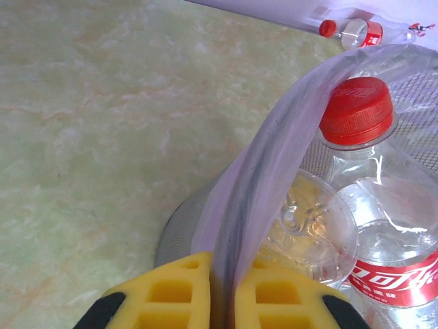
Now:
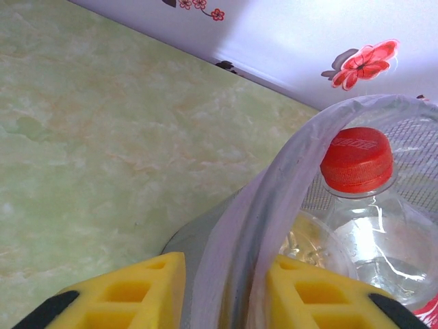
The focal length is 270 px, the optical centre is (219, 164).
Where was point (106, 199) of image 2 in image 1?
[16, 156]
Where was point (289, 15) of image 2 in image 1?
out of view
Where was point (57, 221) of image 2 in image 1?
out of view
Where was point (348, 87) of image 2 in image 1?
out of view
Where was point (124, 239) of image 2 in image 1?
[50, 193]
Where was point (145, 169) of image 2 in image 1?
[55, 116]
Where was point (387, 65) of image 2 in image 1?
out of view
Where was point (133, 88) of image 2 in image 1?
[15, 26]
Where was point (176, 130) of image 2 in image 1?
[83, 66]
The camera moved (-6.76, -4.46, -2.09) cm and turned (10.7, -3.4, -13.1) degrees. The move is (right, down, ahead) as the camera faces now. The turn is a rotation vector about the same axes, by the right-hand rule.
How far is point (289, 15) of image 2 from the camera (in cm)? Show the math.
Same point in image 1: out of view, so can't triangulate
Depth by eye: about 39.1 cm
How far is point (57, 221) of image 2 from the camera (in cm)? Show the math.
Same point in image 1: out of view, so can't triangulate
Depth by eye: about 30.5 cm
